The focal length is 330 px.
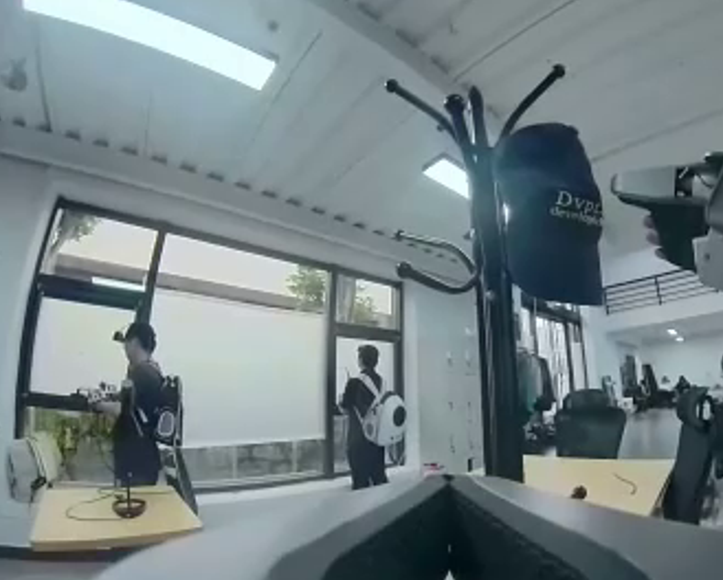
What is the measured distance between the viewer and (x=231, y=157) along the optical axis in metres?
2.519

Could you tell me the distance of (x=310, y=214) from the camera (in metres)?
3.224

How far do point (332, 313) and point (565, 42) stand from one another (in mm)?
2985

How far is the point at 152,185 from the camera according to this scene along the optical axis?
251.1cm

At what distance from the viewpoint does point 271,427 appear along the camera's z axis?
295.8cm

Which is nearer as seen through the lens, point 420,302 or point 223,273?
point 223,273

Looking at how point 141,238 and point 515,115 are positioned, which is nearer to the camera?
point 515,115

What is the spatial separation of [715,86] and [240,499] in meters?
4.502

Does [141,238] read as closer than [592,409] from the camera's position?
No

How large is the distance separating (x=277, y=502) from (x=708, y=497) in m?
3.616

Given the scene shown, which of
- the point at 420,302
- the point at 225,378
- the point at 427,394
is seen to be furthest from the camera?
the point at 420,302

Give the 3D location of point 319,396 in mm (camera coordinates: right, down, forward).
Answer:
(-438, 1047, 3258)

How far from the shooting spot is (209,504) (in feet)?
7.674

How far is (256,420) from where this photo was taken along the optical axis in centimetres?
290.8

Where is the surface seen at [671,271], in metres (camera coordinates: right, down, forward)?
(4.627, -0.402, 3.662)

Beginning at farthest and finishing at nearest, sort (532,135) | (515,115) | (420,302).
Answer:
(420,302) > (515,115) > (532,135)

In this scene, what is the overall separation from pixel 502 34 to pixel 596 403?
2.183 meters

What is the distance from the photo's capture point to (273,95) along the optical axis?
1.935m

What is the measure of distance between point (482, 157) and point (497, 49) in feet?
4.982

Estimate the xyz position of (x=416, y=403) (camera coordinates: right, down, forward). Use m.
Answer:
(0.567, 1.236, 3.456)

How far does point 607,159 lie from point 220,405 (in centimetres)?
374.3

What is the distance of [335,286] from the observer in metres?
3.605

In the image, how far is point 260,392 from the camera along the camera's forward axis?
117.91 inches
